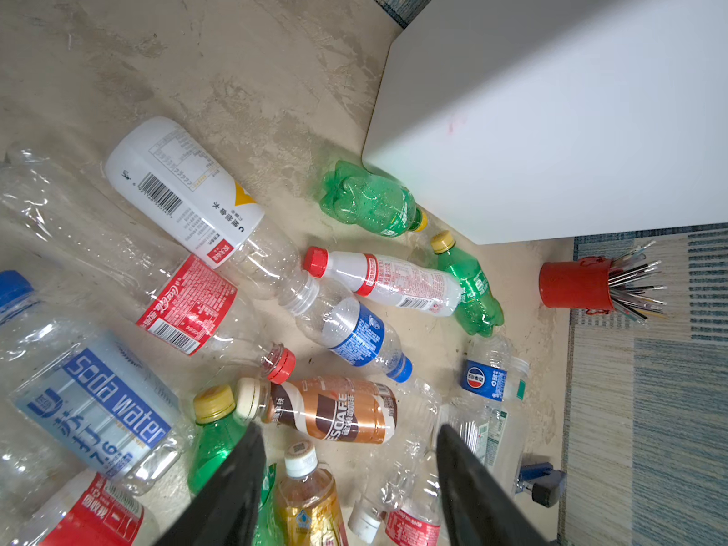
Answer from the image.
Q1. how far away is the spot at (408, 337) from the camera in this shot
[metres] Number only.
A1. 0.429

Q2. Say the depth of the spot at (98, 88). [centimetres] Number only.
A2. 23.6

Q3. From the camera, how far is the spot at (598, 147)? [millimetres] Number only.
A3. 262

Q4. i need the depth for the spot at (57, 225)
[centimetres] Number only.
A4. 18.3

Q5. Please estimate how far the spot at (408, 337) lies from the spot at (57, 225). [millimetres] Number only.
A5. 370

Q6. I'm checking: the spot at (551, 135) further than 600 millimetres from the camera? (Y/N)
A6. N

